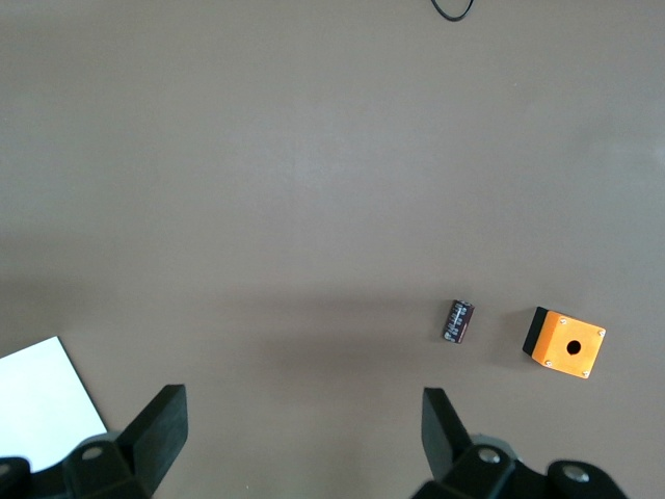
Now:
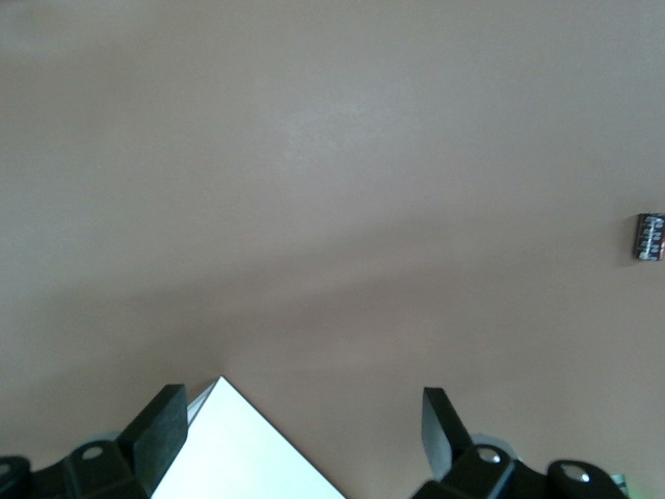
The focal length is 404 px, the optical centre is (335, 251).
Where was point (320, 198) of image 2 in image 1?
[190, 204]
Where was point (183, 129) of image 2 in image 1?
[90, 111]
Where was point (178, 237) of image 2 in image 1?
[57, 200]
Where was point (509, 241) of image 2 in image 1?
[341, 290]
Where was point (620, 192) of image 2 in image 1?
[443, 277]
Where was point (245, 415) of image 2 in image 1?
[62, 376]
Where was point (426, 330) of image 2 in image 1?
[250, 347]
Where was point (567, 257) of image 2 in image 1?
[387, 319]
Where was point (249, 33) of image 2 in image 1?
[170, 53]
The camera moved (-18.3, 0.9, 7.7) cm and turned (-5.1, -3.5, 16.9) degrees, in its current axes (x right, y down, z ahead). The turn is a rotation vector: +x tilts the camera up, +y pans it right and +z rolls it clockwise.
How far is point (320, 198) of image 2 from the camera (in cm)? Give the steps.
Match in image 1: (190, 204)
Lens distortion: small
With the camera's turn undone = (190, 204) rotated by (5.1, 3.5, -16.9) degrees = (203, 209)
Disparity in x = 203 - 320 = -117 px
Pixels from centre = 203 - 335 = -132 px
Depth = (focal length * move right - pixels from centre * move ahead) / disparity = (404 * (-18.3) - (-132) * 7.7) / (-117) = (-7393.2 - (-1016.4)) / (-117) = -6376.8 / (-117) = 54.5 cm
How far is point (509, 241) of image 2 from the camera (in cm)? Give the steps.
Match in image 1: (341, 290)
Lens distortion: small
With the camera's turn undone = (341, 290) rotated by (5.1, 3.5, -16.9) degrees = (371, 247)
Disparity in x = 371 - 509 = -138 px
Pixels from centre = 371 - 335 = 36 px
Depth = (focal length * move right - pixels from centre * move ahead) / disparity = (404 * (-18.3) - 36 * 7.7) / (-138) = (-7393.2 - 277.2) / (-138) = -7670.4 / (-138) = 55.6 cm
